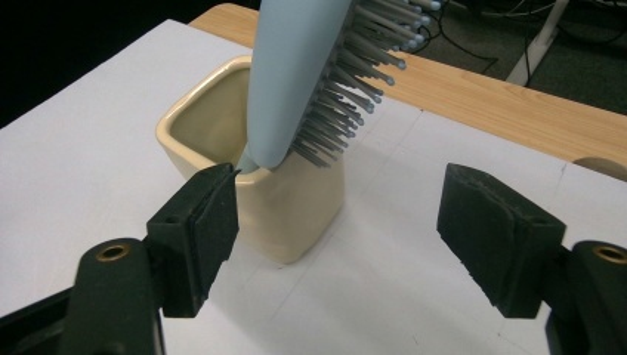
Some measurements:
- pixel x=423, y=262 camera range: 22.0 cm
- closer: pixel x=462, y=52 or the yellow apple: not in frame
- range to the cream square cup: 17.6 cm
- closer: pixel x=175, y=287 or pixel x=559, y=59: pixel x=175, y=287
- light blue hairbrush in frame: yes
